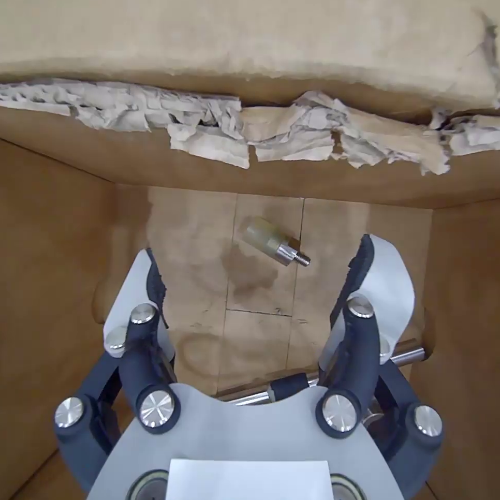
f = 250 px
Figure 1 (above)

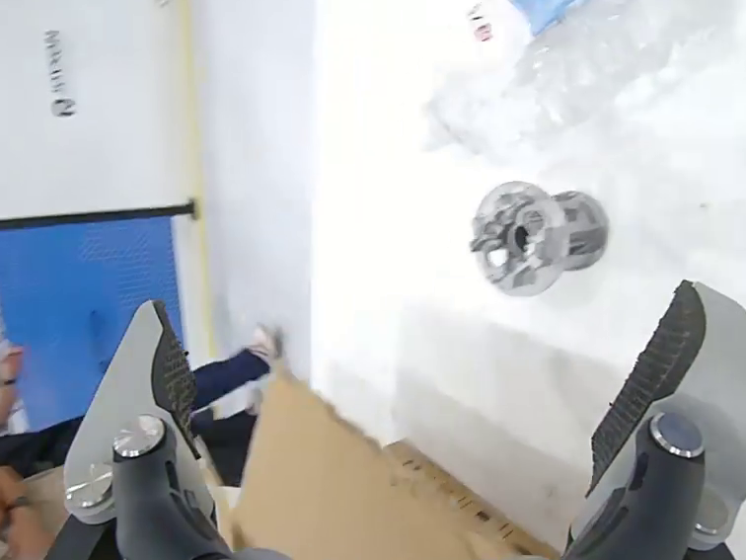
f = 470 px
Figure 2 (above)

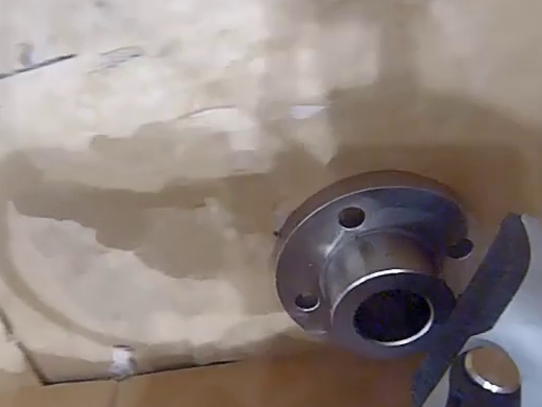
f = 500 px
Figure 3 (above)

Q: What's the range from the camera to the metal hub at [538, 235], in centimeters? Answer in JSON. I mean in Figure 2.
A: {"result_cm": 21.9}
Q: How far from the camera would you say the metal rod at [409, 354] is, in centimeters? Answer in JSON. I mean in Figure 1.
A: {"result_cm": 20.8}
